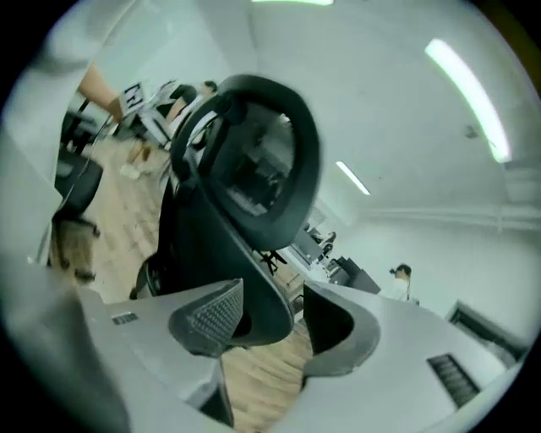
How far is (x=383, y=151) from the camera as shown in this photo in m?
2.14

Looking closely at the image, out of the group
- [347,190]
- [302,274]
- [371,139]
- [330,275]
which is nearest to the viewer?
[302,274]

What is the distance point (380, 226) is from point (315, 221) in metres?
2.40

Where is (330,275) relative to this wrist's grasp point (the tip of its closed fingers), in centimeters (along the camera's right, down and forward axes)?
(93.5, 87.6, 171.5)

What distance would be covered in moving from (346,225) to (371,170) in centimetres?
205.5

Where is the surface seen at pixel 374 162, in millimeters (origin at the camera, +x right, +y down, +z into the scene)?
(2660, -1388, 2621)

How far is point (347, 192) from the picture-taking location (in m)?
4.19

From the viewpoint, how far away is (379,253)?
236.3cm

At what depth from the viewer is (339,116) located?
92.88 inches

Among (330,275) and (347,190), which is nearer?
(330,275)

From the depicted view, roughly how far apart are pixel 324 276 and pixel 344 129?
3.39 meters

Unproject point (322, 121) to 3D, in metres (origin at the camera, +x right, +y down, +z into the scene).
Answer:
(1.431, -2.677, 2.964)

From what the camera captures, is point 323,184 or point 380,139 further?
point 323,184

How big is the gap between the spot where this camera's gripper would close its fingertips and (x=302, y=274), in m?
1.27

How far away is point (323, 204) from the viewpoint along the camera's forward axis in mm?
4441

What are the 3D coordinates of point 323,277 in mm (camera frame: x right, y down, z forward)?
(677, 799, 1512)

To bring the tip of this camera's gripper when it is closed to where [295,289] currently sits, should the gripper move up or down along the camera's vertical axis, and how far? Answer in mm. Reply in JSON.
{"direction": "down", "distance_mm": 1111}

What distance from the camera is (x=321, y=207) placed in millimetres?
4688

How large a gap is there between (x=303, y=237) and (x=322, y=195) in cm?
305.7

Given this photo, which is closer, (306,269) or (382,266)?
(306,269)

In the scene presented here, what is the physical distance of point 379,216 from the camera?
328.1cm

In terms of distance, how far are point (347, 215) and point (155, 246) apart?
5.06 m

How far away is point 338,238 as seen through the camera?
15.025ft

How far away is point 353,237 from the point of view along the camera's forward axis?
3.79 meters

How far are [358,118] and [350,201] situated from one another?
9.382 ft

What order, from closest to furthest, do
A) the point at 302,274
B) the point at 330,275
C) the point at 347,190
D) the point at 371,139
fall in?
the point at 302,274
the point at 330,275
the point at 371,139
the point at 347,190
